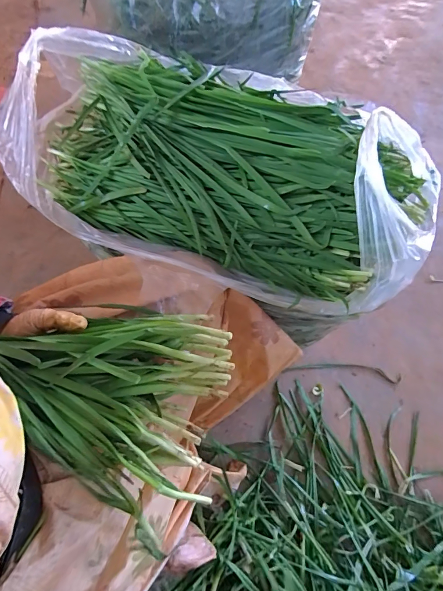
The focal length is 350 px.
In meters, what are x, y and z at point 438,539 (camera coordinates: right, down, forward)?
(0.416, 0.469, 0.693)

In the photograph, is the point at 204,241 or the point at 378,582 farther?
the point at 378,582

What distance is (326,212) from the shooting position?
1.428 feet

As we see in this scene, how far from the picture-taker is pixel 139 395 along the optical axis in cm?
34.1

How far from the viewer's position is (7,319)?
1.180 ft

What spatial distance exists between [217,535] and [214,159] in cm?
62.4

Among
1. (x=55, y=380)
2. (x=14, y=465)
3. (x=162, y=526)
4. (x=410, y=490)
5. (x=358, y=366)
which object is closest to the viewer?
(x=14, y=465)

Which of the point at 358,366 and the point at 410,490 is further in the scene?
the point at 358,366

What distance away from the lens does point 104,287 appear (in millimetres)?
454

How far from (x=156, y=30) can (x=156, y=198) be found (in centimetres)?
44.2

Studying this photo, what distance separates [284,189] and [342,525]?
63.7 centimetres

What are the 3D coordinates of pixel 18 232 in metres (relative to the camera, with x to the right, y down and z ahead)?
(-0.580, -0.181, 0.966)

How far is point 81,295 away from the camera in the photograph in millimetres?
454

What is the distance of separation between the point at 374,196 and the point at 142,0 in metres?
0.659

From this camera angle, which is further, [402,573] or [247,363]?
[402,573]

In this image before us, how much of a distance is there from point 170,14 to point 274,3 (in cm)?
24.0

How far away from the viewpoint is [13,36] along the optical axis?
1.400 meters

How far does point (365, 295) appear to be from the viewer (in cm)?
42.1

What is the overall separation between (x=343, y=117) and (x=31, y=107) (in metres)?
0.426

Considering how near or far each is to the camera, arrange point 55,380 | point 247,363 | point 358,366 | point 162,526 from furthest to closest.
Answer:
point 358,366 → point 247,363 → point 162,526 → point 55,380

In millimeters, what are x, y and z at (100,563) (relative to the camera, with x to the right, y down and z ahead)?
(-114, 252, 328)

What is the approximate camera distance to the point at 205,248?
0.492 m

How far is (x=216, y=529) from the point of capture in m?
0.626
